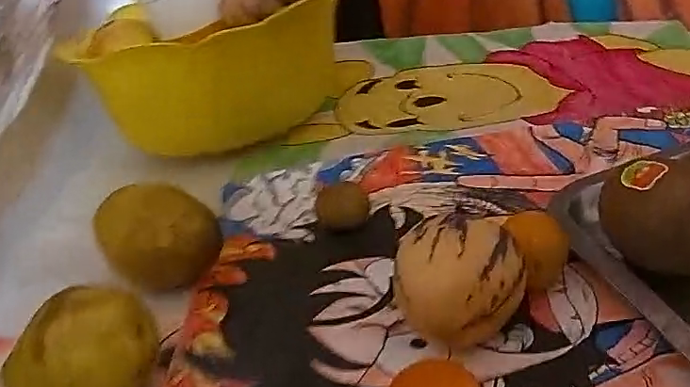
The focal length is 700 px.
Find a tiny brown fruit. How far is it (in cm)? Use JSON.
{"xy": [341, 204], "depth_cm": 35.6}
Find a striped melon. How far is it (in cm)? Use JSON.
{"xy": [458, 278], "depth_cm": 24.9}
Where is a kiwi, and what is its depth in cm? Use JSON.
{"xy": [667, 216], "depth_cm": 26.1}
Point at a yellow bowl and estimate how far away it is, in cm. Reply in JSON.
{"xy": [212, 80], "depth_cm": 41.6}
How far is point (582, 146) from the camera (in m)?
0.379
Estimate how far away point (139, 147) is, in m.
0.474
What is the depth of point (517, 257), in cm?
26.0
